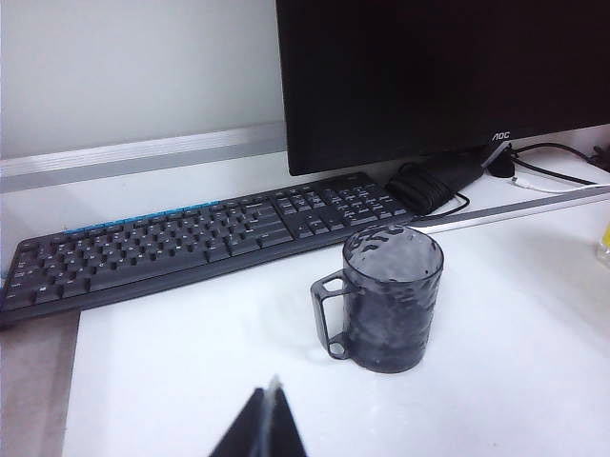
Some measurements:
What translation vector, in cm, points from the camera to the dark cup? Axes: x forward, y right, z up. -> 38.9, 7.2, -3.0
